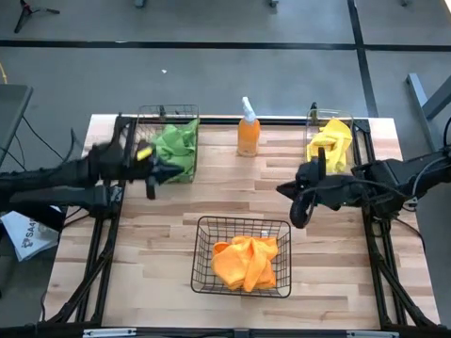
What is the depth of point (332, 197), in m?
0.569
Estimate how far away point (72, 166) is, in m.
0.751
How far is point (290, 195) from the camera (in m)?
0.727
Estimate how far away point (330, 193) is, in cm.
57.2
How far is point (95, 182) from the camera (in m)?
0.750
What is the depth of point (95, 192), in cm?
90.9
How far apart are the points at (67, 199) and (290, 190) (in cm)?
63.7
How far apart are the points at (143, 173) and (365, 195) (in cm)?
53.5
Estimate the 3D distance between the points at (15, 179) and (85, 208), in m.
0.221
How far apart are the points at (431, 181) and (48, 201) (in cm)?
102.5
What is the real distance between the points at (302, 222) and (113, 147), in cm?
47.1
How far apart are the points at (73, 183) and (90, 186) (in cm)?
4.0
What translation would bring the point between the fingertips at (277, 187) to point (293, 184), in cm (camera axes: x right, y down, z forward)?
3.4, -1.1, -3.3
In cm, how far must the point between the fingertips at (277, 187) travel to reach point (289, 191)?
5.1
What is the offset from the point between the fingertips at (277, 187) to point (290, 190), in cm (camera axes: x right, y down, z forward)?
2.5, 0.4, -4.4
